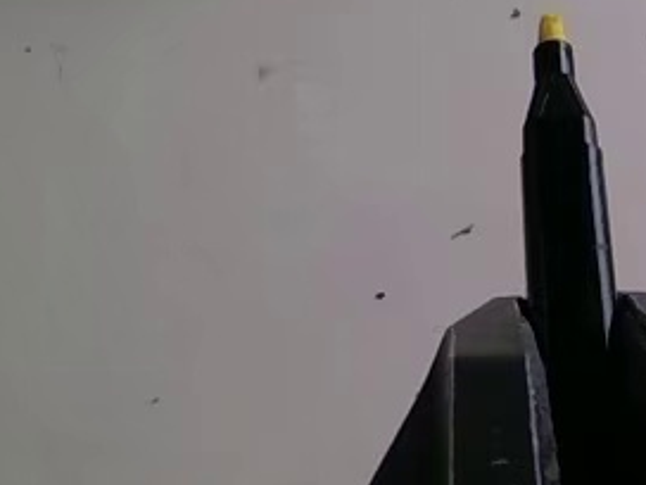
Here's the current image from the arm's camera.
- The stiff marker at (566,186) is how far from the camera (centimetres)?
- 9.8 centimeters
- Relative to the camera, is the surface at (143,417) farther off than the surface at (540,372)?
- yes
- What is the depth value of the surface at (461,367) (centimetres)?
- 7.5 centimeters
